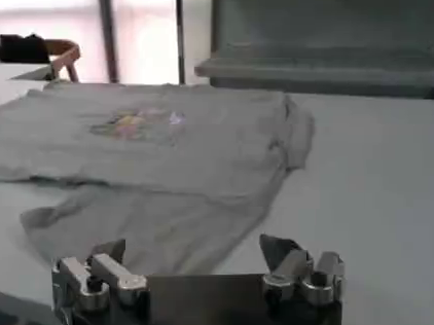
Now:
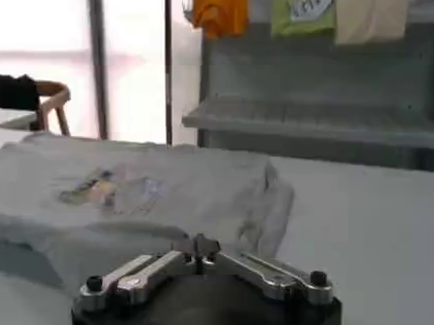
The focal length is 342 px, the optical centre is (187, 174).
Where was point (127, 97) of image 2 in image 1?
[136, 52]
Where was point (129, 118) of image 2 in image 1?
[139, 75]
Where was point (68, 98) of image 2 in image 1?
[78, 55]
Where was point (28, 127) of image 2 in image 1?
[44, 78]
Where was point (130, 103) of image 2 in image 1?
[139, 59]
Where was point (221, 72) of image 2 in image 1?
[233, 20]
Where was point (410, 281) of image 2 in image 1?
[429, 183]
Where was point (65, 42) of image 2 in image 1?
out of view
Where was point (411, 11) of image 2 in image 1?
out of view
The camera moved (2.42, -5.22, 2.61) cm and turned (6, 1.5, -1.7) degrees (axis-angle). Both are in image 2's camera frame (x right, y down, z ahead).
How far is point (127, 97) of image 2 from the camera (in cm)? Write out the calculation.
Match in image 1: (136, 52)
Lens distortion: small
Corrected for the turn = (136, 52) rotated by (-6, -1.5, 1.7) degrees = (132, 89)
Shift in y = 89 - 97 = -8 px, too small to triangulate
Depth ≈ 198.7 cm
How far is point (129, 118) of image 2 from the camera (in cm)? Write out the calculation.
Match in image 1: (139, 75)
Lens distortion: small
Corrected for the turn = (139, 75) rotated by (-6, -1.5, 1.7) degrees = (133, 111)
Shift in y = 111 - 118 = -7 px, too small to triangulate
Depth ≈ 203.0 cm
